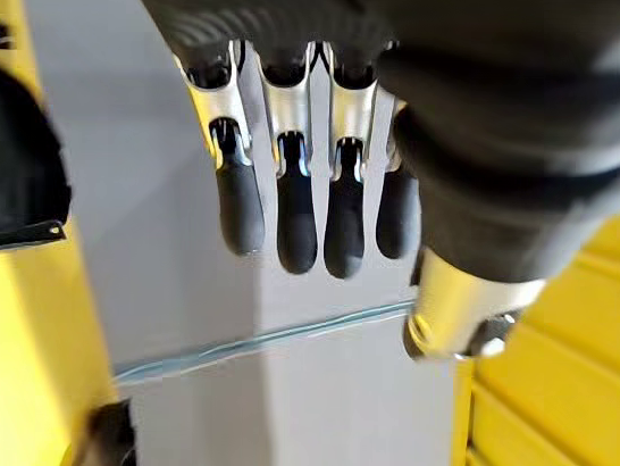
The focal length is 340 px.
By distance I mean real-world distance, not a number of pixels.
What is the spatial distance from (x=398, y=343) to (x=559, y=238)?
1.046m

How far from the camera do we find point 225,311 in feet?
2.614

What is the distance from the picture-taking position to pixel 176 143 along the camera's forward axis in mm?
687

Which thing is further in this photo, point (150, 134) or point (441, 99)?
point (150, 134)

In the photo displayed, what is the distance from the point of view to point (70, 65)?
1.993 feet

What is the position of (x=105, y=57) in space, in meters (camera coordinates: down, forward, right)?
(-0.302, 0.621, -0.351)

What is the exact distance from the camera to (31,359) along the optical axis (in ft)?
0.924

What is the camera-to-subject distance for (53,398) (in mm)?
307

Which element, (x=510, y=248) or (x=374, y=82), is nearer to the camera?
(x=510, y=248)

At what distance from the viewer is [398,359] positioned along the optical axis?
3.413 ft

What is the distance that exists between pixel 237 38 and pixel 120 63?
2.291 ft

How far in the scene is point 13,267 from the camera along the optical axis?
27.3 cm

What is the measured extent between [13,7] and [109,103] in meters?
0.304

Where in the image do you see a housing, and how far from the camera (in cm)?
[7, 164], 24.9 cm

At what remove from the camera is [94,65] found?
0.618 m

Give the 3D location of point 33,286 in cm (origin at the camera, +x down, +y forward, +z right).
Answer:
(4.6, 30.2, -23.2)

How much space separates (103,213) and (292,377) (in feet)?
1.949

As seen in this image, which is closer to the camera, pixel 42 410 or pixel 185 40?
pixel 185 40
